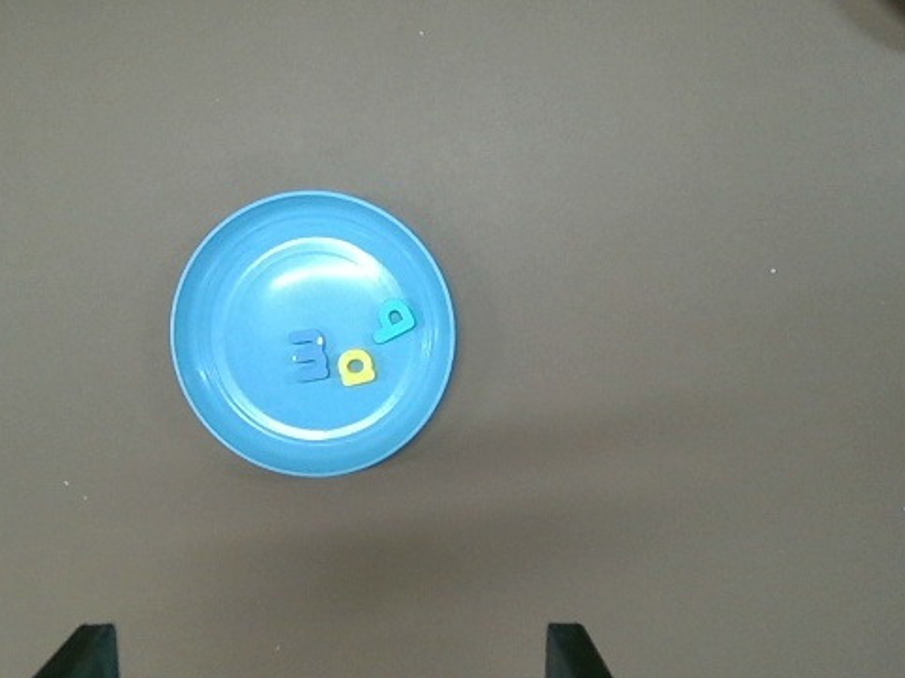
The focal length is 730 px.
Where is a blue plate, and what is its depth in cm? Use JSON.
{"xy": [313, 309], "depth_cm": 51.6}
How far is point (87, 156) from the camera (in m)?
0.520
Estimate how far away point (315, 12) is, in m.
0.504
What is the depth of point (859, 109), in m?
0.497
